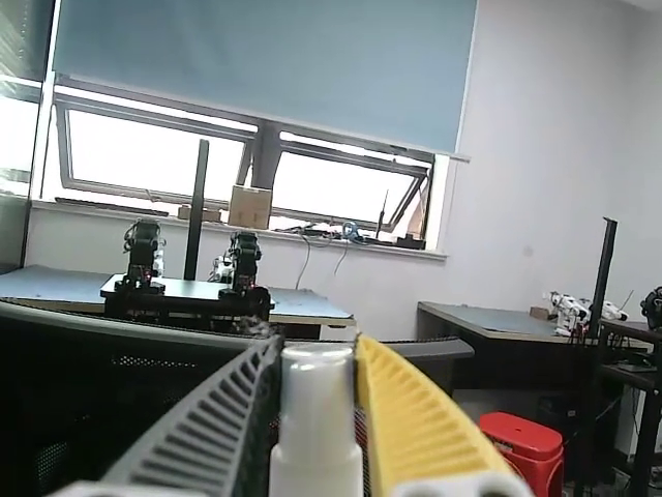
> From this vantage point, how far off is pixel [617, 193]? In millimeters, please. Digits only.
2839
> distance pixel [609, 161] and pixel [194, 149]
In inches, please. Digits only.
94.8
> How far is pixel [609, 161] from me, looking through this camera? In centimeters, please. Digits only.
283.4
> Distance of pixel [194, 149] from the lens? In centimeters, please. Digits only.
222.9
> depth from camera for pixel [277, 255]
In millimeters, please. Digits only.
2226
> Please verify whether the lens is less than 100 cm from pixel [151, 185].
no
